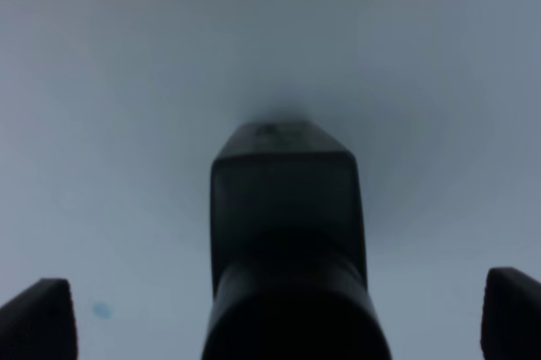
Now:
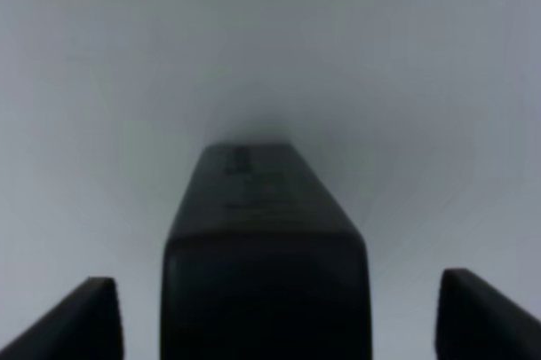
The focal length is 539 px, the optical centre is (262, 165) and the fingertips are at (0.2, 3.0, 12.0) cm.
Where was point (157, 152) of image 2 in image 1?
[197, 133]
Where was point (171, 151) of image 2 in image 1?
[208, 131]
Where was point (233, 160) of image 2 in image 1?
[262, 129]
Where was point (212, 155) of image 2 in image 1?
[245, 128]
